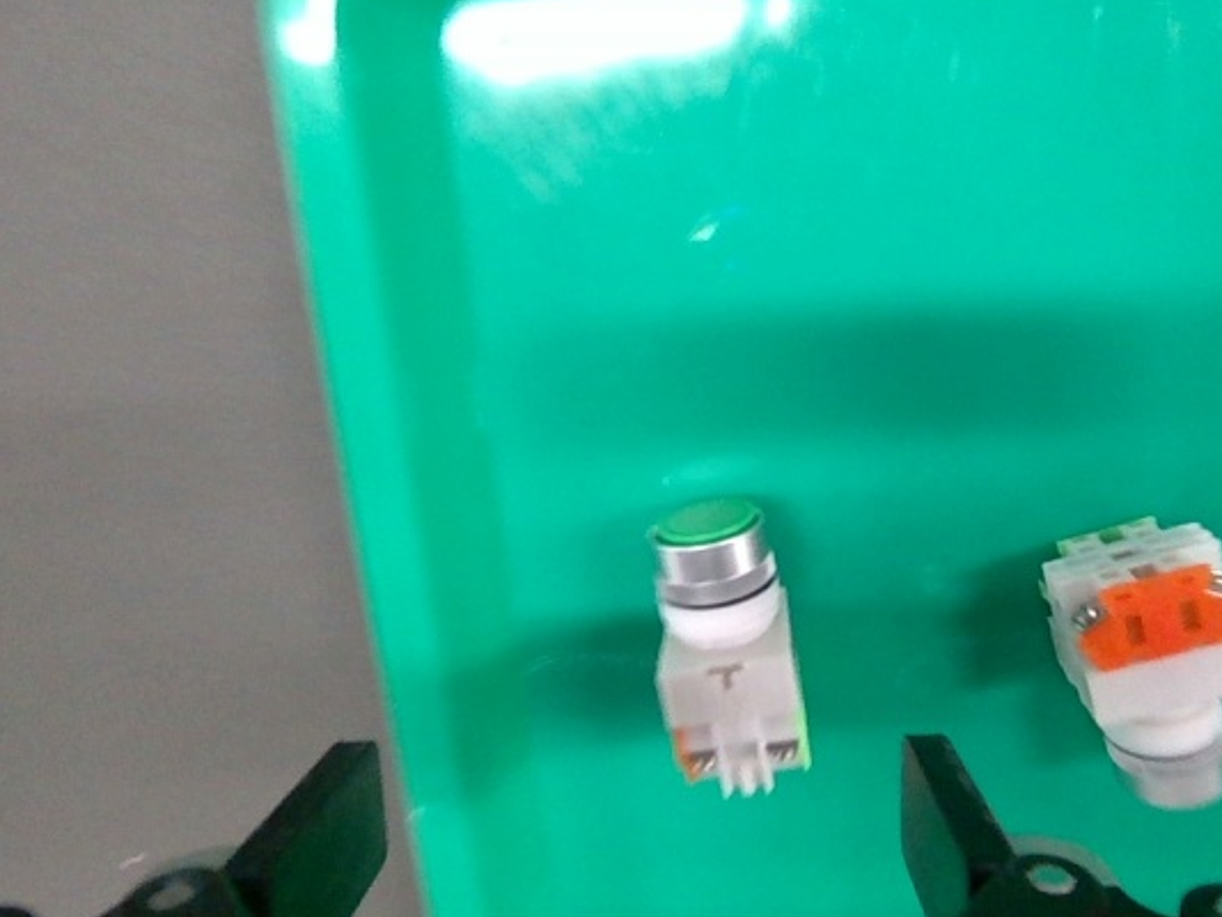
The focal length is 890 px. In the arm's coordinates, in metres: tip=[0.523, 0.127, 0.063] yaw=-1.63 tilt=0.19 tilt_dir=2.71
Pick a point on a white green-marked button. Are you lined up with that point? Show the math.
White green-marked button: pixel (725, 649)
Spot straight below the gripper: (666, 696)
Gap right in the image ~ 0.013 m
Gap up in the image ~ 0.011 m
Image right, in the arm's axes = (cos(yaw), sin(yaw)) = (cos(-1.63), sin(-1.63)) = (-0.059, -0.998)
Image up, in the arm's axes = (-sin(yaw), cos(yaw)) = (0.998, -0.059)
Move = gap right * image right + gap up * image up = 0.013 * (-0.059, -0.998) + 0.011 * (0.998, -0.059) = (0.010, -0.014) m
Target = tip + move = (0.523, 0.127) + (0.010, -0.014) = (0.533, 0.113) m
Length of the move = sqrt(0.010**2 + (-0.014)**2) = 0.017 m
Lined up (within 0.02 m)? 0.017 < 0.02, so yes
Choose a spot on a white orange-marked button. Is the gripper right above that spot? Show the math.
White orange-marked button: pixel (1154, 649)
Spot straight below the gripper: (666, 696)
Gap right in the image ~ 0.109 m
Gap up in the image ~ 0.010 m
Image right, in the arm's axes = (cos(yaw), sin(yaw)) = (cos(-1.63), sin(-1.63)) = (-0.059, -0.998)
Image up, in the arm's axes = (-sin(yaw), cos(yaw)) = (0.998, -0.059)
Move = gap right * image right + gap up * image up = 0.109 * (-0.059, -0.998) + 0.010 * (0.998, -0.059) = (0.004, -0.109) m
Target = tip + move = (0.523, 0.127) + (0.004, -0.109) = (0.527, 0.018) m
Length of the move = sqrt(0.004**2 + (-0.109)**2) = 0.109 m
Lined up (within 0.02 m)? 0.109 >= 0.02, so no
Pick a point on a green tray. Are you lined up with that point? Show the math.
Green tray: pixel (876, 246)
Spot straight below the gripper: (666, 696)
Gap right in the image ~ 0.047 m
Gap up in the image ~ 0.097 m
Image right, in the arm's axes = (cos(yaw), sin(yaw)) = (cos(-1.63), sin(-1.63)) = (-0.059, -0.998)
Image up, in the arm's axes = (-sin(yaw), cos(yaw)) = (0.998, -0.059)
Move = gap right * image right + gap up * image up = 0.047 * (-0.059, -0.998) + 0.097 * (0.998, -0.059) = (0.094, -0.053) m
Target = tip + move = (0.523, 0.127) + (0.094, -0.053) = (0.617, 0.074) m
Length of the move = sqrt(0.094**2 + (-0.053)**2) = 0.108 m
Lined up (within 0.02 m)? 0.108 >= 0.02, so no
